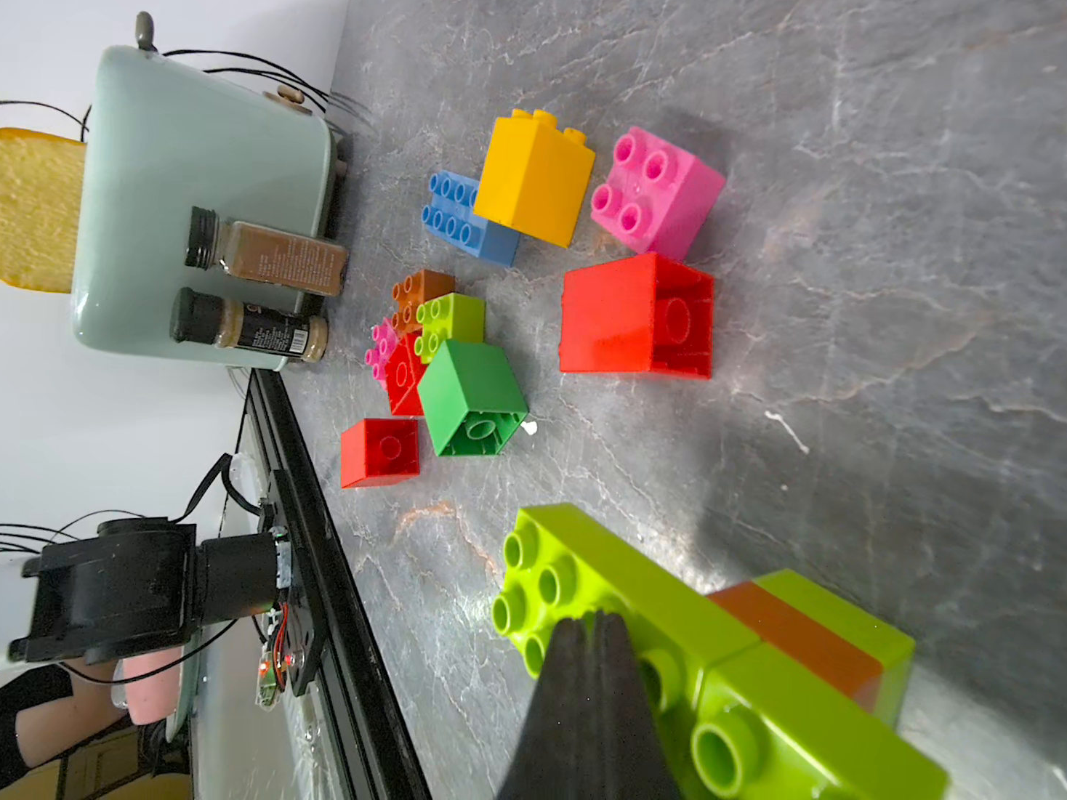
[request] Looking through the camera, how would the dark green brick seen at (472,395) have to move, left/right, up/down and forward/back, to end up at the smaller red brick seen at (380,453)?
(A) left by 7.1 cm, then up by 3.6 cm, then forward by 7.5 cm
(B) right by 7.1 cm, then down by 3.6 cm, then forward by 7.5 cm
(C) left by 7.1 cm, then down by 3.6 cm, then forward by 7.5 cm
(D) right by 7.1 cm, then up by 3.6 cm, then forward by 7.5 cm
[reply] (C)
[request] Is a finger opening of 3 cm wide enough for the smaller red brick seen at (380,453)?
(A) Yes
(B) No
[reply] (B)
